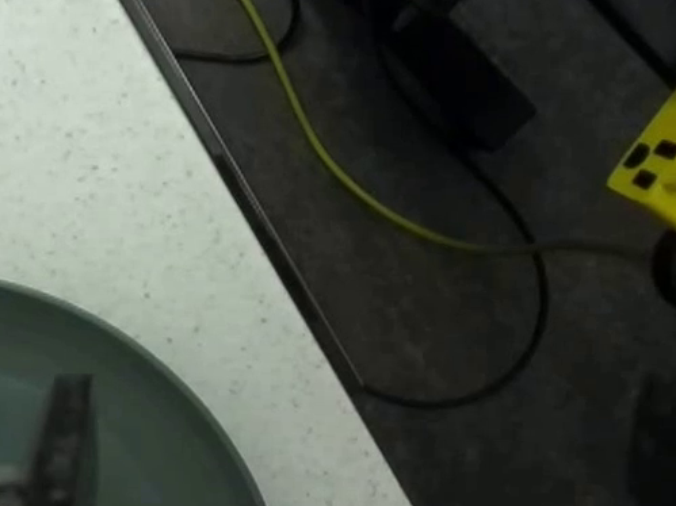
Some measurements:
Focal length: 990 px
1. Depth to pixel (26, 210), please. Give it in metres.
Around 0.355m
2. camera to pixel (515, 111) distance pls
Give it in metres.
Around 1.142m
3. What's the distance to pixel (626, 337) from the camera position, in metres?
Around 1.275m
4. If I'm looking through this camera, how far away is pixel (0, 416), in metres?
Around 0.353m
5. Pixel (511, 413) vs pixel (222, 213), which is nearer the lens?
Pixel (222, 213)
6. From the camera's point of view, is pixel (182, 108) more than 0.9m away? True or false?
False
